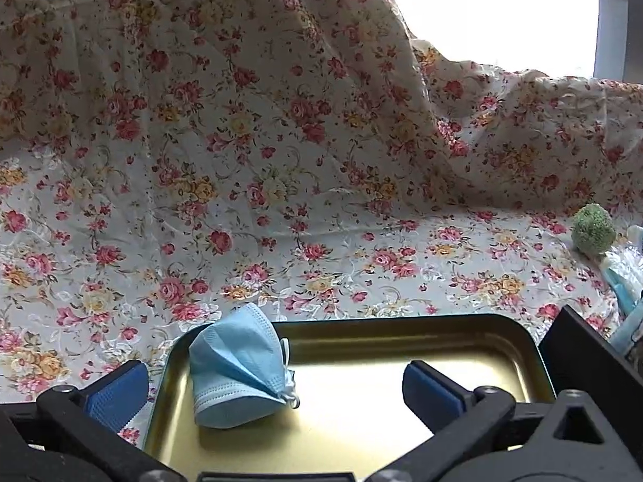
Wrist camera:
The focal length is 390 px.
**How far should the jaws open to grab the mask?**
2.9 inches

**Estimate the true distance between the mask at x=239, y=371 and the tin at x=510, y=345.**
9.0 inches

